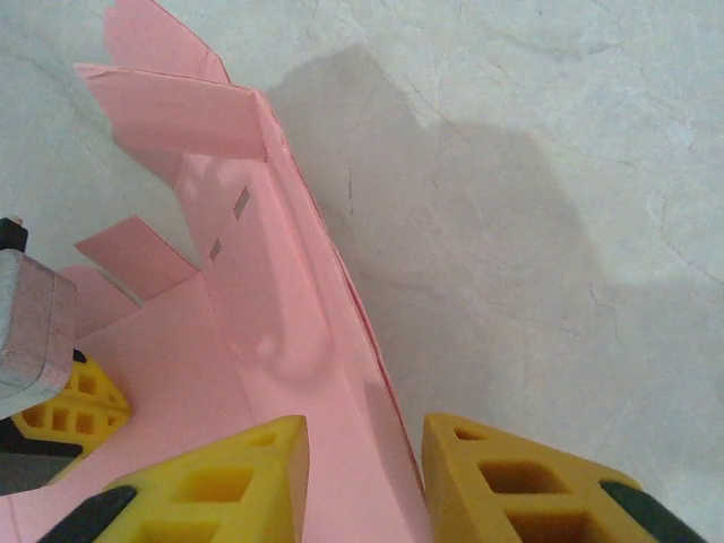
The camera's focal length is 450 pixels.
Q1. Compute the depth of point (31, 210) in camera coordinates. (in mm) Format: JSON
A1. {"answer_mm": 253}

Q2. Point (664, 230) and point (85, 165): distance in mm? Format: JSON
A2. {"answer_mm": 298}

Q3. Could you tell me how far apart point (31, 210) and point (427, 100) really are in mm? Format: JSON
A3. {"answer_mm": 230}

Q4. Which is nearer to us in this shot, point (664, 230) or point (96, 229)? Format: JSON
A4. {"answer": "point (664, 230)"}

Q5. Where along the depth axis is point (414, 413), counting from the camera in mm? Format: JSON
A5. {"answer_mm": 203}

